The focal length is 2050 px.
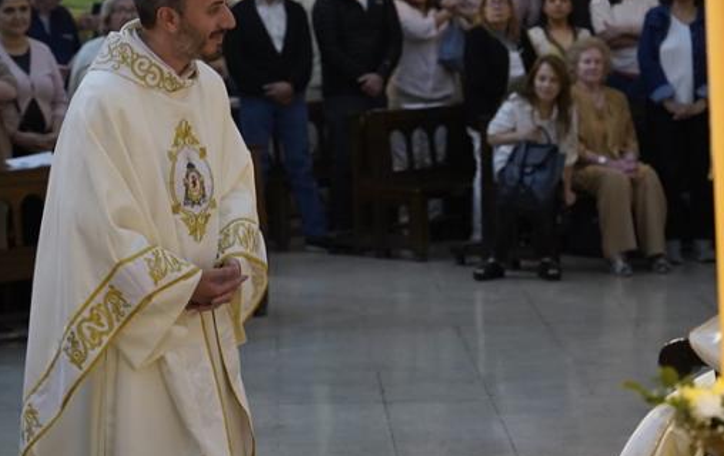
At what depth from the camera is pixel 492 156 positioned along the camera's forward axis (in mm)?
11922

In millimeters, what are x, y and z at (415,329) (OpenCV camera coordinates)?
(260, 495, 9979)

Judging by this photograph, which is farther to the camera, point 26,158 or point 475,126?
point 475,126

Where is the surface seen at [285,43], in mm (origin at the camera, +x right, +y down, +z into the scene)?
(-483, -1169, 12987)

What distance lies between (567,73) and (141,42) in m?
6.49

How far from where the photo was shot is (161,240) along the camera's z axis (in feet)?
17.3

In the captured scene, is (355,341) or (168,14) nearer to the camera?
(168,14)

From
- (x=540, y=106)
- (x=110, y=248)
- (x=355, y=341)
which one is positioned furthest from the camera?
(x=540, y=106)

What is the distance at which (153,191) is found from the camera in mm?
5258

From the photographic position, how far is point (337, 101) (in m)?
13.4

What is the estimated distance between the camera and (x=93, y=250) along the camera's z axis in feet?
16.9

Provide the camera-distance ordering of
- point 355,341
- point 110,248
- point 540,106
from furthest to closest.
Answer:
point 540,106 → point 355,341 → point 110,248

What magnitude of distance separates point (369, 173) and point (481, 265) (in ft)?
4.65

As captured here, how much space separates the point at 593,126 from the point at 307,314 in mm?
2335

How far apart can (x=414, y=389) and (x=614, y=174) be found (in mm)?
3641

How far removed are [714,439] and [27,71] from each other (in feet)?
28.2

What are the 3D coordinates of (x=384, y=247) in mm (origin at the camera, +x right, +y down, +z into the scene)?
(137, 120, 12770)

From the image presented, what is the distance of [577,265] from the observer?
12.2 m

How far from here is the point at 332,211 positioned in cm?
1363

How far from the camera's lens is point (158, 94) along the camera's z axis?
529cm

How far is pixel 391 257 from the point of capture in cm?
1275

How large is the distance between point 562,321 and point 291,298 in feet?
5.48
